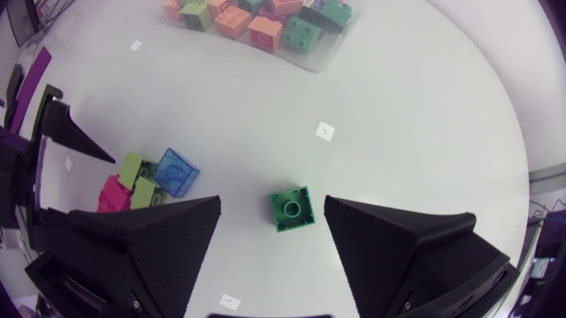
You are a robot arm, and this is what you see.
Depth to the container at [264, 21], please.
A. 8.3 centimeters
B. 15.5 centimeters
B

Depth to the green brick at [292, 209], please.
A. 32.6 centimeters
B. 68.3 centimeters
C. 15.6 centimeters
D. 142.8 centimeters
C

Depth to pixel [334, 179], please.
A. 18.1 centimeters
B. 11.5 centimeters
A

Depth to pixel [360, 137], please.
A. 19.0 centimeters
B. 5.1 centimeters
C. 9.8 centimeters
A

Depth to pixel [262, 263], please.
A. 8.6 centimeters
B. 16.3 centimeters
B

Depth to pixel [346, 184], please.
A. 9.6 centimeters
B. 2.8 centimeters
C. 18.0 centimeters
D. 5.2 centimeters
C

